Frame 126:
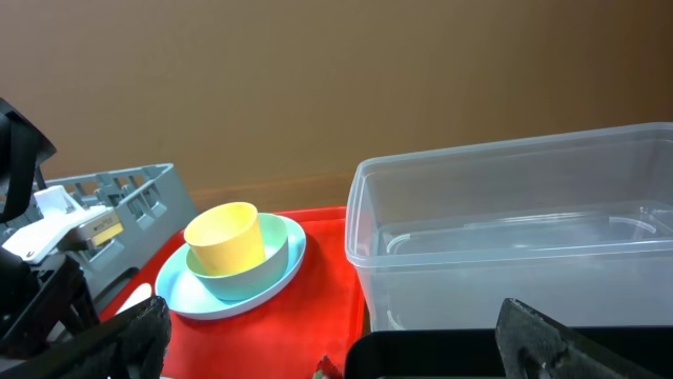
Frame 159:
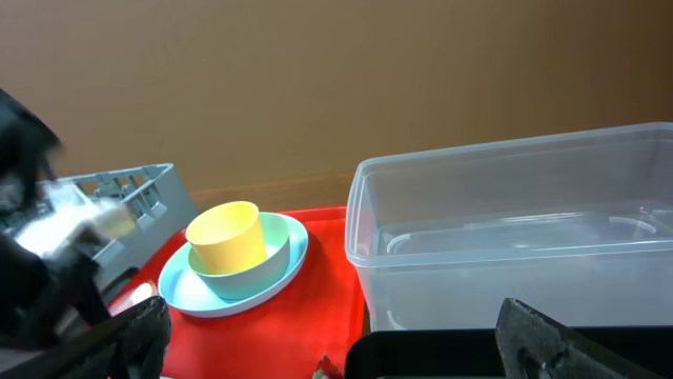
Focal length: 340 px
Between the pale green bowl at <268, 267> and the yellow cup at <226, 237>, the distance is 2 inches.
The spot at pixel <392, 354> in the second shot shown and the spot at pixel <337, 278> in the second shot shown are 5 inches apart.
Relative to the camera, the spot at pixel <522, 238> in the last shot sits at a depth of 15 inches.
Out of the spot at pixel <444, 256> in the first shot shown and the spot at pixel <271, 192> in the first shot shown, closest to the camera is the spot at pixel <444, 256> in the first shot shown.
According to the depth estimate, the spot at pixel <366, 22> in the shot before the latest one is 21 inches from the camera.
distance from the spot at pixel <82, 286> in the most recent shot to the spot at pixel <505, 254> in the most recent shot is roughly 12 inches
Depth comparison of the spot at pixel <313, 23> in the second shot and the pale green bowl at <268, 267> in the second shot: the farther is the spot at pixel <313, 23> in the second shot.
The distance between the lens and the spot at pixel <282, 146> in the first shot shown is 25 inches.
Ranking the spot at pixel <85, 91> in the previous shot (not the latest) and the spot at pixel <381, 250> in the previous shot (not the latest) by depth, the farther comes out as the spot at pixel <85, 91> in the previous shot (not the latest).
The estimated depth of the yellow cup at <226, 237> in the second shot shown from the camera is 14 inches.
